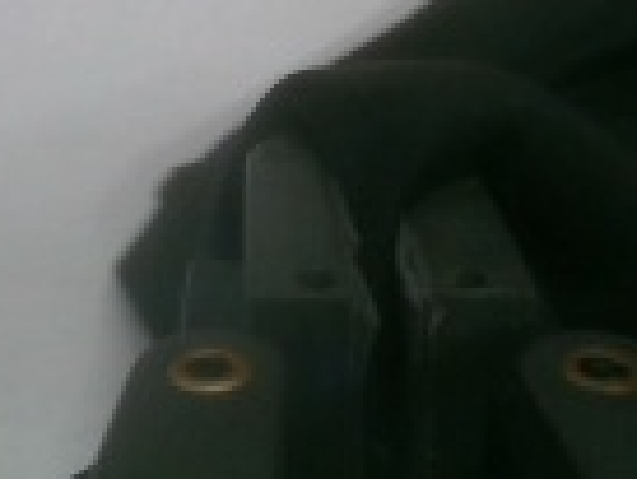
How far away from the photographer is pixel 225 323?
89mm

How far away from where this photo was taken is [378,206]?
0.343 feet

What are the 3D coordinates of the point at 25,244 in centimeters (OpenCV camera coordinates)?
(-5.8, 0.1, 19.6)

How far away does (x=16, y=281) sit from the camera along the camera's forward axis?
0.190 m

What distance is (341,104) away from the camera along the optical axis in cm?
12.3

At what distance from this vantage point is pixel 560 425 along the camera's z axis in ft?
0.226

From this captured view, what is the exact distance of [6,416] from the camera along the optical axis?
0.176 meters

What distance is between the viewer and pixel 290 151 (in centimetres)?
11.6

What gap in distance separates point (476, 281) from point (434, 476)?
1.6 centimetres

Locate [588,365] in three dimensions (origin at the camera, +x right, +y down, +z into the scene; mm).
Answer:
(20, 9, 77)

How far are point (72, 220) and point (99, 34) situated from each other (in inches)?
2.09

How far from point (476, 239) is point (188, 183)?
130mm

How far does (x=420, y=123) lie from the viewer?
4.67 inches

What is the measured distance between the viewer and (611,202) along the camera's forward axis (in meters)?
0.131

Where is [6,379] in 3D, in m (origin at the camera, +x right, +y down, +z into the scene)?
(-0.056, 0.025, 0.180)
